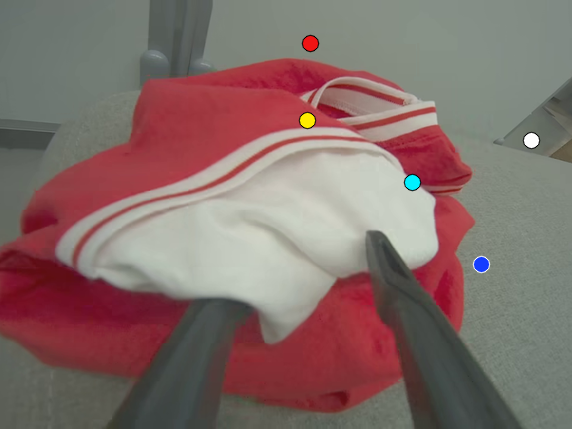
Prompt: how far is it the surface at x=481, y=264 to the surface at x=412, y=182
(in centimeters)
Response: 13.6 cm

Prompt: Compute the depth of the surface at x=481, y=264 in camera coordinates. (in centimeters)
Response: 21.3 cm

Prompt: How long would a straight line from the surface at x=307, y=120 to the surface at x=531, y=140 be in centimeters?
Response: 252.0 cm

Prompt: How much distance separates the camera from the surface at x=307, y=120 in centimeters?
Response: 11.5 cm

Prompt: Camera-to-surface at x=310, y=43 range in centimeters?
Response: 49.5 cm

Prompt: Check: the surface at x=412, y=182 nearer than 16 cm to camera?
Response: yes

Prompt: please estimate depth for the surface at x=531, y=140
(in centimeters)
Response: 190.5 cm

